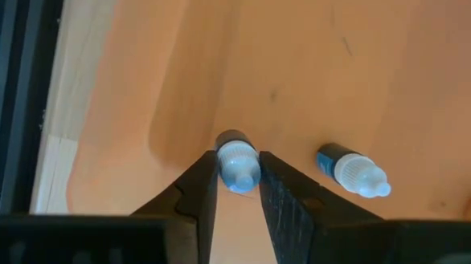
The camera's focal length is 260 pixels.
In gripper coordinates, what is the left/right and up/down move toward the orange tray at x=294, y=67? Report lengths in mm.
The in-plane displacement from the gripper axis to the orange tray at x=294, y=67 amounts to 34 millimetres right and 34 millimetres up.
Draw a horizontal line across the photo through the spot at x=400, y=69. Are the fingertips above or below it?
The fingertips appear below the spot at x=400, y=69 in the photo.
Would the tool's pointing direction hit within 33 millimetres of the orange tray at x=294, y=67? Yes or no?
No
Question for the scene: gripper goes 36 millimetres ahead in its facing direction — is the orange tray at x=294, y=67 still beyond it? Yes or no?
Yes
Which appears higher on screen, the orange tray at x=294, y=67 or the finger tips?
The orange tray at x=294, y=67 is higher in the frame.
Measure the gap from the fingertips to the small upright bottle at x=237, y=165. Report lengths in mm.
Around 12 millimetres to the small upright bottle at x=237, y=165.
